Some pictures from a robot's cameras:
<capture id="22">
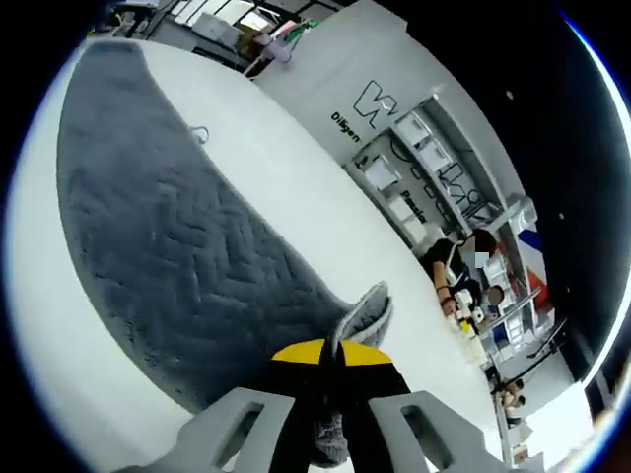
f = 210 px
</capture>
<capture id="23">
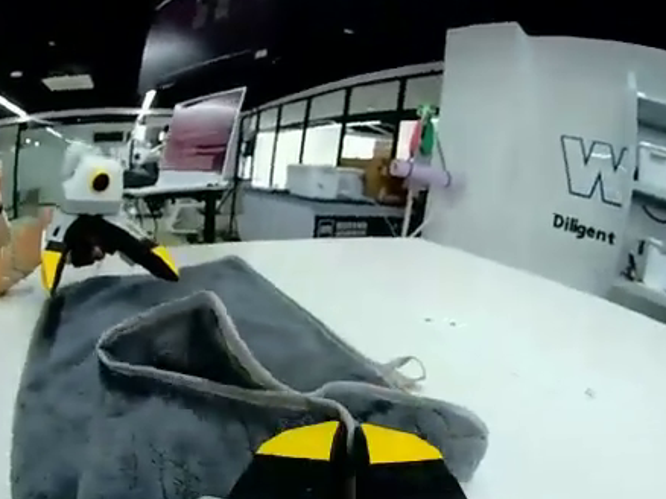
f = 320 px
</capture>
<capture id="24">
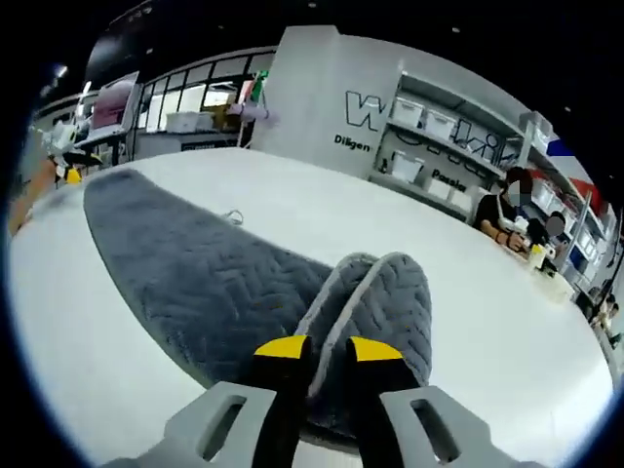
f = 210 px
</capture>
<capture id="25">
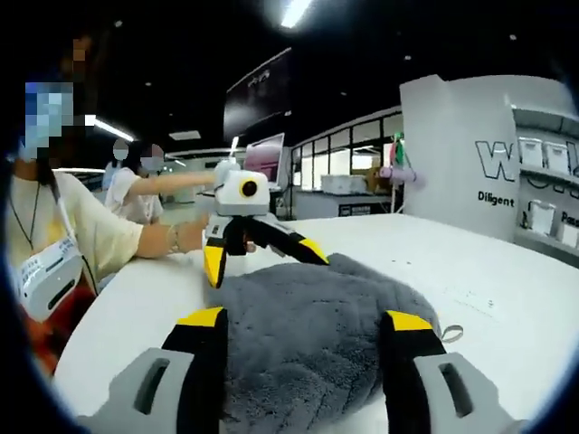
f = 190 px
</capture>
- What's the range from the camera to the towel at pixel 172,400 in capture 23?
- approximately 17.9 centimeters
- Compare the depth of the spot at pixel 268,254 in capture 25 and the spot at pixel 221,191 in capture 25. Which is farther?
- the spot at pixel 268,254 in capture 25
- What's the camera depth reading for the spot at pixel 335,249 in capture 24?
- approximately 29.2 centimeters
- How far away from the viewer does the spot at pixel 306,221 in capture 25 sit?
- approximately 79.2 centimeters
